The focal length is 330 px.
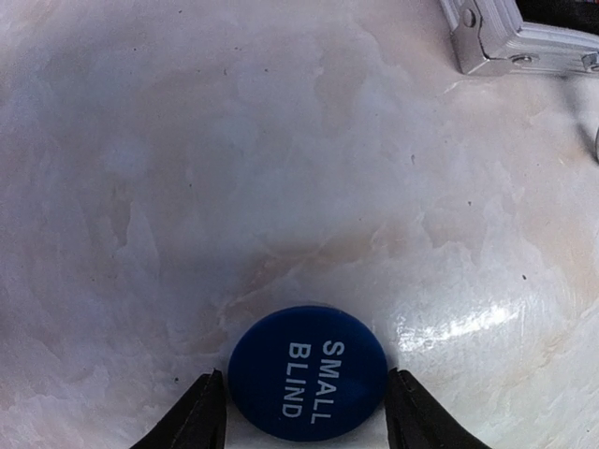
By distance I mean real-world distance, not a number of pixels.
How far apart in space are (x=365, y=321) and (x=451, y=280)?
2.9 cm

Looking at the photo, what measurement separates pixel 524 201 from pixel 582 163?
0.115ft

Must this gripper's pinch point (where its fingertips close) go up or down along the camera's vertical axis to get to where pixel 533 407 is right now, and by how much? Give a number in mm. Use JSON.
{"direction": "down", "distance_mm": 24}

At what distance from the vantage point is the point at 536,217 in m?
0.09

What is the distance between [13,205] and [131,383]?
8.1 centimetres

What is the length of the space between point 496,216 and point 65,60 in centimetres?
15.8

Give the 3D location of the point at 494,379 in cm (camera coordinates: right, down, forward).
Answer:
(7.0, 5.5, 9.6)

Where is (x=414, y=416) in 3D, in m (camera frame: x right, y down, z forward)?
(0.028, 0.047, 0.069)

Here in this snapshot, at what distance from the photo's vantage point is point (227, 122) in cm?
9.0

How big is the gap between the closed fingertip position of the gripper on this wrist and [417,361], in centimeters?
3.7

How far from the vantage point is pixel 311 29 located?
0.289 feet

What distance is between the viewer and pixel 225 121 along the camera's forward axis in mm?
90

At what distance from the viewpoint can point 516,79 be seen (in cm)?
8.8

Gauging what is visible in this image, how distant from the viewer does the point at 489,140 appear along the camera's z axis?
9.0 cm

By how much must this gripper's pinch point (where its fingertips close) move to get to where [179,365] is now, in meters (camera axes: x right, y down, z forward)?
(-0.040, -0.005, 0.001)

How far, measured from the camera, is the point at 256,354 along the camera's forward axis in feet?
0.29

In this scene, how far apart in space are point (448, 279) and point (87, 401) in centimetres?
13.9

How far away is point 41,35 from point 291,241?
12.9 cm

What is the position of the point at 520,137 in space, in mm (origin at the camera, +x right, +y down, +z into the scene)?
(73, -29, 90)

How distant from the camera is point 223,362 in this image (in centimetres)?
9.5

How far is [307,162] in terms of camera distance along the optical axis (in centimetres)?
9.1

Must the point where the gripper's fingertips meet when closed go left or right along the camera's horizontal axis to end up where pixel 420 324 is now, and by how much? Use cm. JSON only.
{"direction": "right", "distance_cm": 3.6}
